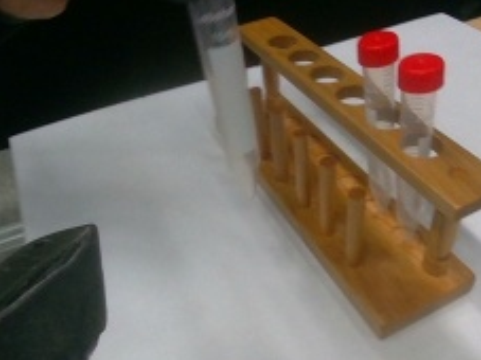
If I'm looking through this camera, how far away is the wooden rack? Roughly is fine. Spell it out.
twenty-seven centimetres
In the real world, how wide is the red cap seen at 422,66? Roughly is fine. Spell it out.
two centimetres
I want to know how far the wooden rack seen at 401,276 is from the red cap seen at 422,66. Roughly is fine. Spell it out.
twelve centimetres
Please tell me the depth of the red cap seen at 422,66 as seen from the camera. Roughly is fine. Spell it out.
twenty centimetres
